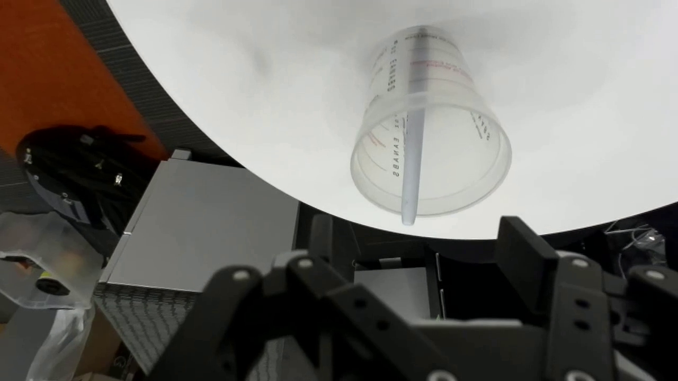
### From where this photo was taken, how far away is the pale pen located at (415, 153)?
Close to 23.5 cm.

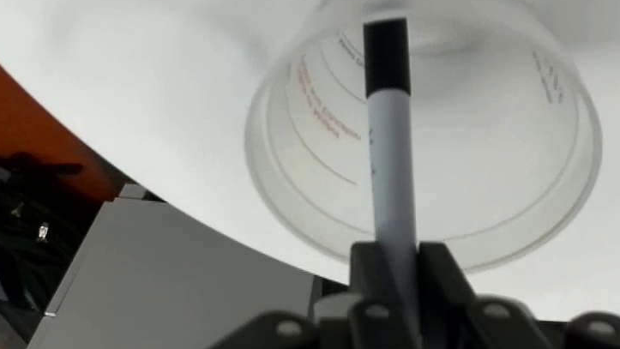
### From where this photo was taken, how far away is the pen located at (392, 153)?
Close to 16.1 cm.

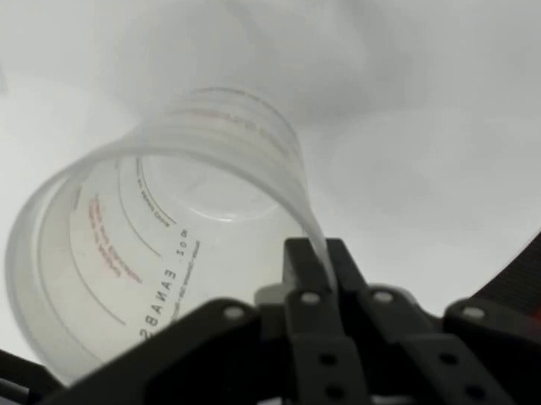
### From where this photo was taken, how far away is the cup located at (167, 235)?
Close to 24.3 cm.

